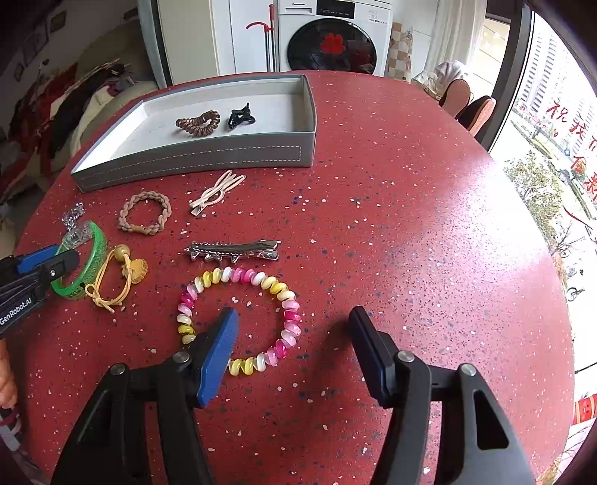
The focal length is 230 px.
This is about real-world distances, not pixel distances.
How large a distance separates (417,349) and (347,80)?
49.5 centimetres

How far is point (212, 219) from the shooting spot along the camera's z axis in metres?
0.166

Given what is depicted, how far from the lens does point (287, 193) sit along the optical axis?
0.179 m

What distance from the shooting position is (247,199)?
6.94 inches

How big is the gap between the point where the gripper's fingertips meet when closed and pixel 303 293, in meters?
0.016

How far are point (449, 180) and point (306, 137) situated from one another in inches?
6.42

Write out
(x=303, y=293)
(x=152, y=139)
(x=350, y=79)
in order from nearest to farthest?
1. (x=303, y=293)
2. (x=152, y=139)
3. (x=350, y=79)

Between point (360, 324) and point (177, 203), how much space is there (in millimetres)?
169

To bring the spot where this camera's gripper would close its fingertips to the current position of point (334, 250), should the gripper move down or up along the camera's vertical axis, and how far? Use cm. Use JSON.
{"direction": "up", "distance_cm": 3.9}

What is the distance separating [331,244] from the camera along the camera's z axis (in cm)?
15.3

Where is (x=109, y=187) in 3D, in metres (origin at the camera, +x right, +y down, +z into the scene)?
(-0.215, -0.079, 0.197)

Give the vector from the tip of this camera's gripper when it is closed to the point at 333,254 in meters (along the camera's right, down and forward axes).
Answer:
(0.025, -0.036, 0.020)

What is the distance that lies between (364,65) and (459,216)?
243.5cm

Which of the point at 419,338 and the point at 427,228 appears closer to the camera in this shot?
the point at 419,338

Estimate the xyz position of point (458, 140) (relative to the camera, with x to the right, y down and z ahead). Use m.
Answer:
(0.260, -0.179, 0.254)

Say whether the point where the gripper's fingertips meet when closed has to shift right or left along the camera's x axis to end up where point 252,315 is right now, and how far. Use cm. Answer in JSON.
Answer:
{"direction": "left", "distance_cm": 2.4}

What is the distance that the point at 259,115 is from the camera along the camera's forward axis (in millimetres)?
252

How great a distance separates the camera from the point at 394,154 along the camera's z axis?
215 mm

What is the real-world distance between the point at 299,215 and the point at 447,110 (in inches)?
37.35

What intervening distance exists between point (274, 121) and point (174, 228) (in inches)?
6.91

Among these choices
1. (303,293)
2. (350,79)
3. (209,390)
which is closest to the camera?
(209,390)

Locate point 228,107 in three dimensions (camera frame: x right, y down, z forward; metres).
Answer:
(-0.092, -0.214, 0.273)

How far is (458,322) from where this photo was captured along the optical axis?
0.397ft

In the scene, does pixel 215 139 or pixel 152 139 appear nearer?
pixel 215 139

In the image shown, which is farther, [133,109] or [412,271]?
[133,109]

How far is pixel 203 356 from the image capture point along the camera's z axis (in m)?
0.075

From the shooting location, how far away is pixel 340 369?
0.111m
